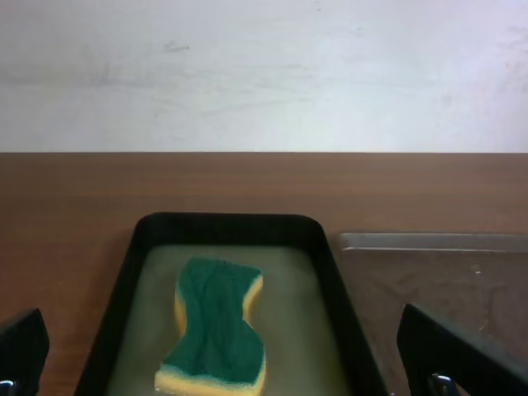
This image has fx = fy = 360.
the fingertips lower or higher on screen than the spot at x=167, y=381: higher
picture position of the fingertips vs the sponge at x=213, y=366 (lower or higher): higher
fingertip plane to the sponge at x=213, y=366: 0.091 metres
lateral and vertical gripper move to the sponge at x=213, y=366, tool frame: 0.007 metres left and 0.130 metres down
